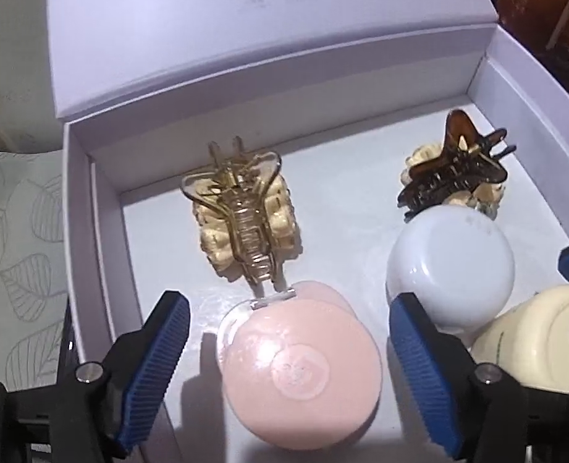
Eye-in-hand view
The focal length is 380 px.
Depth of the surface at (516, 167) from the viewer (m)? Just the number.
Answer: 0.185
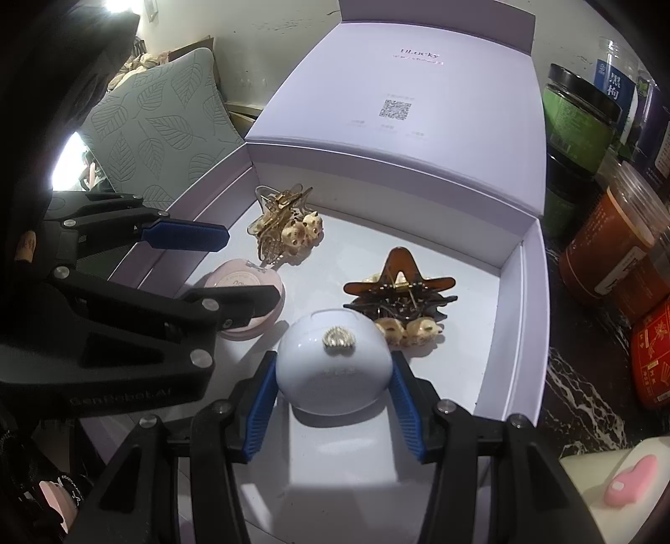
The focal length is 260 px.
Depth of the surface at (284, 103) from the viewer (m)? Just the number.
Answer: 0.170
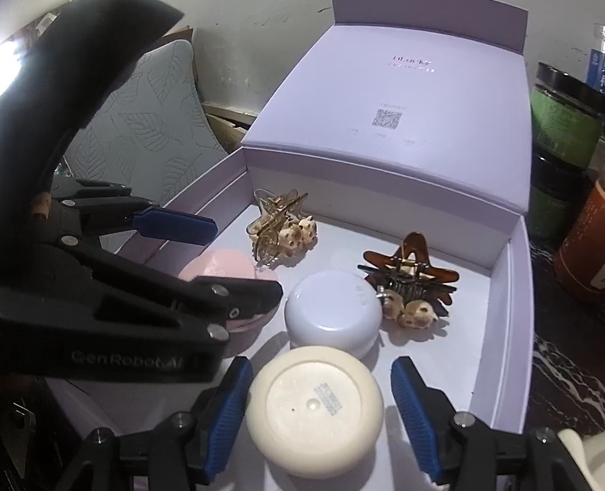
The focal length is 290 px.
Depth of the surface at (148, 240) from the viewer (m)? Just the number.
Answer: 0.177
